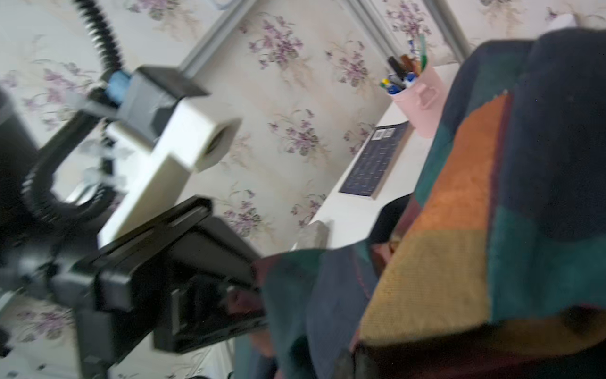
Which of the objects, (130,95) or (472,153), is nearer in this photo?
(472,153)

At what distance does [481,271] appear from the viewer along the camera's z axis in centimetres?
8.0

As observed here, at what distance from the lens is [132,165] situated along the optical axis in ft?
0.623

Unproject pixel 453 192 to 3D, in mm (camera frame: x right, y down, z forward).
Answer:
(46, 1, 91)

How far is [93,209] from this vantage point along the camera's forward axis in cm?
20.8

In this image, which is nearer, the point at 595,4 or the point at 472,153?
the point at 472,153

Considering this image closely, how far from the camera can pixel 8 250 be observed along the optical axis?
0.210m

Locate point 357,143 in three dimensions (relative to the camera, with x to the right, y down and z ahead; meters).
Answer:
(0.154, -0.116, 0.851)

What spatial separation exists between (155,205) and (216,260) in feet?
0.147

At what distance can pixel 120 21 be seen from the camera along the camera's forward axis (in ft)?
2.099

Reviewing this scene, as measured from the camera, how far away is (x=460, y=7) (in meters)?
0.574

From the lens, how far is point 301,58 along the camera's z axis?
76.0 cm

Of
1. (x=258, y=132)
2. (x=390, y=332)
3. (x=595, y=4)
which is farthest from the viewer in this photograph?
(x=258, y=132)

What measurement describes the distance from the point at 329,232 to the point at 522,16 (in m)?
0.515

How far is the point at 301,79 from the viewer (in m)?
0.771

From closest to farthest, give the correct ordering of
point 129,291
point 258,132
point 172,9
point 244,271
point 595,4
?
1. point 129,291
2. point 244,271
3. point 595,4
4. point 172,9
5. point 258,132

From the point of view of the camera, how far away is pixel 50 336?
2.230 ft

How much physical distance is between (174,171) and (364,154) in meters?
0.588

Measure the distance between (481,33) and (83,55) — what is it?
2.437 feet

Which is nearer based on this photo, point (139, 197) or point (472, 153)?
point (472, 153)

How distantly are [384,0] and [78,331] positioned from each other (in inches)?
29.82

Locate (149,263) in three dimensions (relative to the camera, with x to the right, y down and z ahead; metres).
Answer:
(-0.075, 0.035, 0.174)

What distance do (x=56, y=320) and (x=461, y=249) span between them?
2.634 ft
